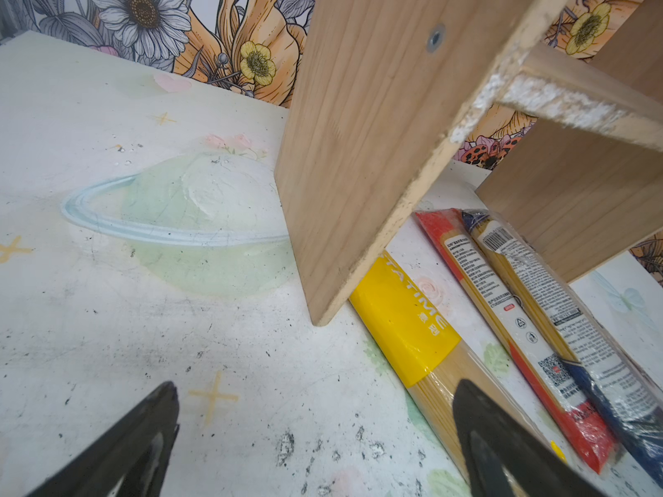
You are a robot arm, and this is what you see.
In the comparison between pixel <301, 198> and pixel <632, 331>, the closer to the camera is pixel <301, 198>.
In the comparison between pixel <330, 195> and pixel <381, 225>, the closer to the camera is pixel <381, 225>.
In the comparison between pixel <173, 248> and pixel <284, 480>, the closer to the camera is pixel <284, 480>.
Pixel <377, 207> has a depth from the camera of 16.5 cm.
